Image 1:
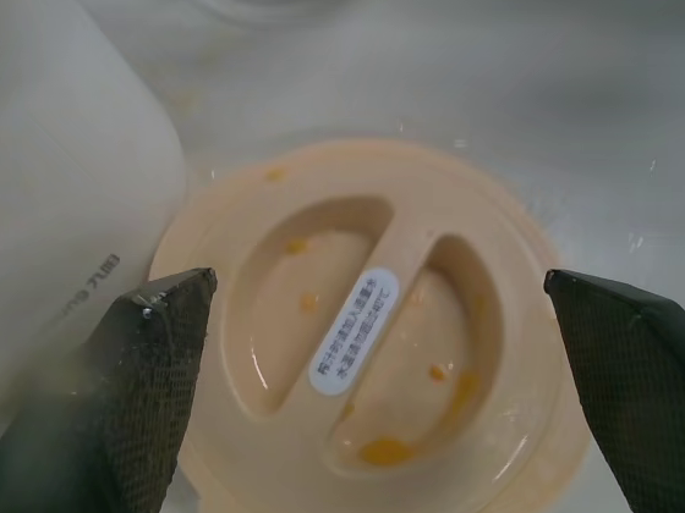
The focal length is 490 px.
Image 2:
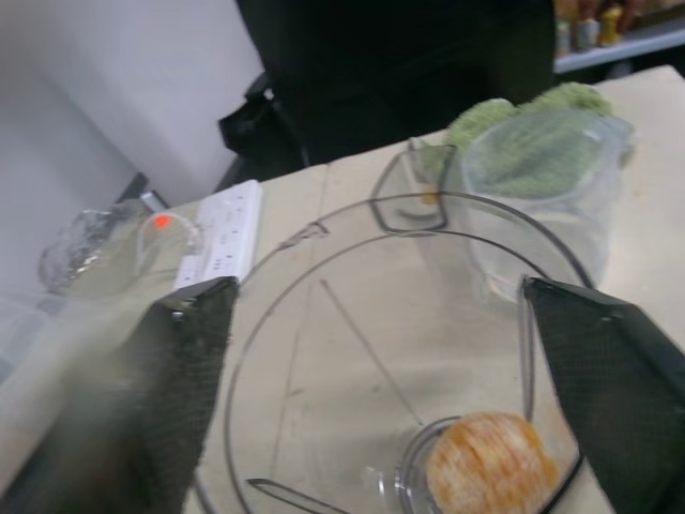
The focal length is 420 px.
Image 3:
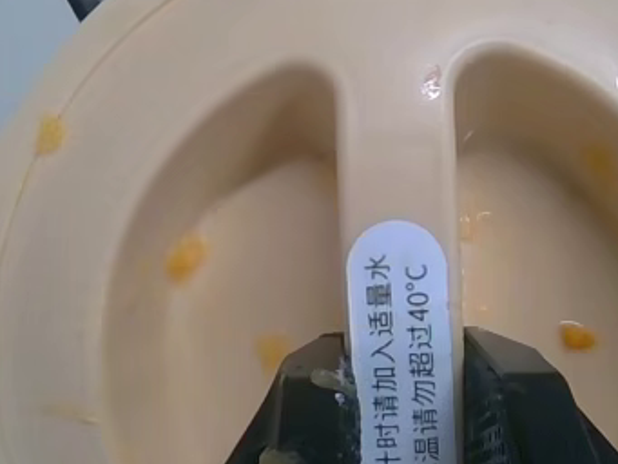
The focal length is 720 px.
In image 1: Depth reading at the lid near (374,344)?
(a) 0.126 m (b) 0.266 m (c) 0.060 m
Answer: (a) 0.126 m
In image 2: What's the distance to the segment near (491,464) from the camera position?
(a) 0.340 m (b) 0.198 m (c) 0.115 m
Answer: (b) 0.198 m
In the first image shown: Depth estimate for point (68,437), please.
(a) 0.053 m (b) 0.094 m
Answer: (a) 0.053 m
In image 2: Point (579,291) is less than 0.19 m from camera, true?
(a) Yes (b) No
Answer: (a) Yes
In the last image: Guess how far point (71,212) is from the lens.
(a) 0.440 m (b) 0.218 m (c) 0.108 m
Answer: (c) 0.108 m
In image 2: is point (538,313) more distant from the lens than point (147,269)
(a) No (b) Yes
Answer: (a) No
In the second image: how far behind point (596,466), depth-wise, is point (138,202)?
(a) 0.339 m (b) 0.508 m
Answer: (b) 0.508 m
